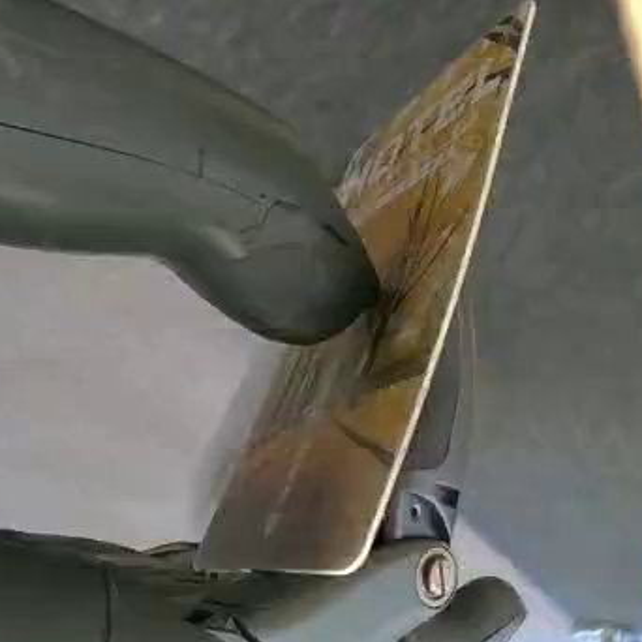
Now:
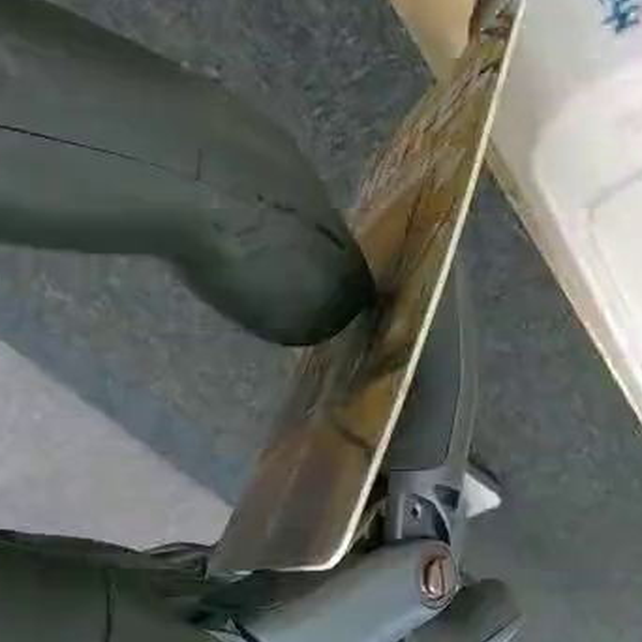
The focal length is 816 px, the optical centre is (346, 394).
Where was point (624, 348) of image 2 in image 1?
out of view
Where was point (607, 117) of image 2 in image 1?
out of view
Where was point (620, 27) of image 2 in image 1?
out of view
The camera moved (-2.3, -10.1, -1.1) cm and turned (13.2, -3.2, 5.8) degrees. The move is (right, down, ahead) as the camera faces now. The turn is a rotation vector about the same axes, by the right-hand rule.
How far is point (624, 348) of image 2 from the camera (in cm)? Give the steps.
Same point in image 1: out of view, so can't triangulate
Depth by eye ≈ 17.7 cm
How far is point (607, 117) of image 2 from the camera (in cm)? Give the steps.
Same point in image 1: out of view, so can't triangulate
Depth by eye ≈ 13.8 cm
